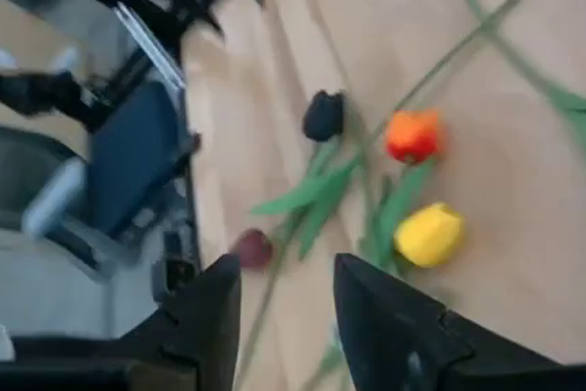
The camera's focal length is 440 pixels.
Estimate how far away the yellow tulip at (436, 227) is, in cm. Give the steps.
True span ≈ 4.2 cm
Edges: (407, 258), (453, 211)
Span in pixels = √((453 - 407)² + (258 - 211)²) = 66 px
Distance from the camera = focal length · true span / span in pixels = 440 · 4.2 / 66 = 28.0 cm
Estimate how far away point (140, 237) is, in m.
1.336
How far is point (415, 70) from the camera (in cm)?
36.8
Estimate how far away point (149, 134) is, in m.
1.287
